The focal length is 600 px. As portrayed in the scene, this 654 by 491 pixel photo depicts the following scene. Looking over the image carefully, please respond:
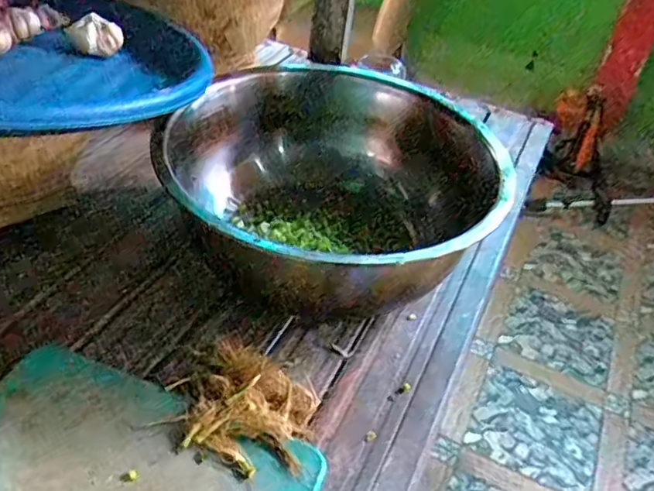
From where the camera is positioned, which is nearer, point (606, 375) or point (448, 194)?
point (448, 194)

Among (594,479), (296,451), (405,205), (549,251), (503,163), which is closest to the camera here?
(296,451)

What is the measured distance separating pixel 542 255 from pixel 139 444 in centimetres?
207.9

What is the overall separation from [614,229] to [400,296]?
228.4cm

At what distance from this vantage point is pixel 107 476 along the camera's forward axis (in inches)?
18.88

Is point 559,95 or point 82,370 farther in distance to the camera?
point 559,95

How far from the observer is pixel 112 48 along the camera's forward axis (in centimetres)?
69.4

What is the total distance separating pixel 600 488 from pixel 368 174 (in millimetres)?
1347

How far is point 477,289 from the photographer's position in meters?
0.711

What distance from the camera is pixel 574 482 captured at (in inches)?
64.96

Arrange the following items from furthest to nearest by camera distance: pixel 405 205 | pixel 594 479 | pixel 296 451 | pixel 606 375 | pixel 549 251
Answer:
pixel 549 251 → pixel 606 375 → pixel 594 479 → pixel 405 205 → pixel 296 451

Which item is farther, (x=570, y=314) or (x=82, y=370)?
(x=570, y=314)

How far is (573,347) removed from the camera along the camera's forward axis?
1.996 m

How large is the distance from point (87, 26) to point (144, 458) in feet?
1.568

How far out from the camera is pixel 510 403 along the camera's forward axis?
1.772 metres

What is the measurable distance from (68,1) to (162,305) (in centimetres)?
45.3

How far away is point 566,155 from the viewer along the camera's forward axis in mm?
2650

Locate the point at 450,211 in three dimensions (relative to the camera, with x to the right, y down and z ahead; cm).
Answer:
(14.6, -4.1, 72.7)

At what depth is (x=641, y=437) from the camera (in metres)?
1.796

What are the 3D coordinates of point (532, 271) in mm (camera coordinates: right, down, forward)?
(752, 95, 2254)

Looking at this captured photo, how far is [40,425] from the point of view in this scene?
0.507 metres

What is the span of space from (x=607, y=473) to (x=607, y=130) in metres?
1.291

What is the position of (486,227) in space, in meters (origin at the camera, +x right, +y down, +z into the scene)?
(0.149, -0.017, 0.571)
